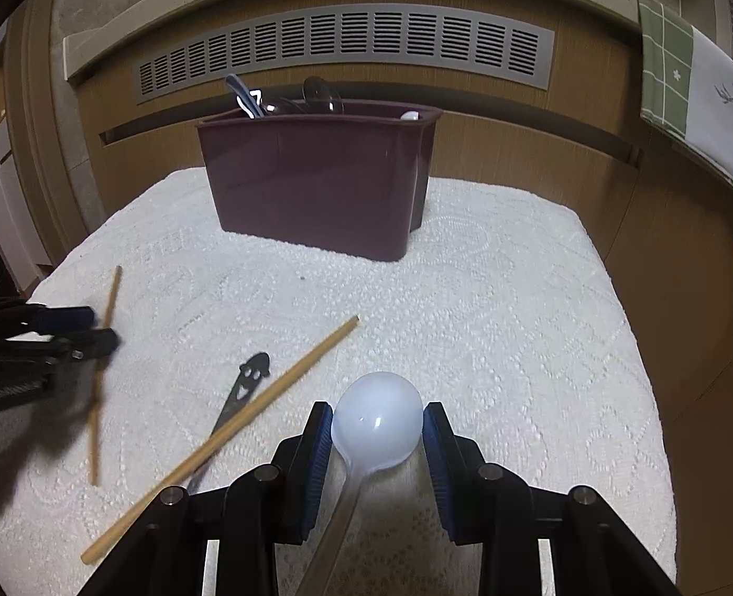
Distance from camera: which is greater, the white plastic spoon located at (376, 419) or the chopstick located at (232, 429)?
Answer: chopstick
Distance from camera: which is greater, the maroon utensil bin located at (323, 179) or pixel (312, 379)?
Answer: maroon utensil bin located at (323, 179)
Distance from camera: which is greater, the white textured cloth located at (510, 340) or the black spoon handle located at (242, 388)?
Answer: white textured cloth
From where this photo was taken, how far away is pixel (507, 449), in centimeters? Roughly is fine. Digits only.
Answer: 13
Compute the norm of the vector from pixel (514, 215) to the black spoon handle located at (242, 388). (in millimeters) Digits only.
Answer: 297
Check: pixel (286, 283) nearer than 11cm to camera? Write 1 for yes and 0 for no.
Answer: 0
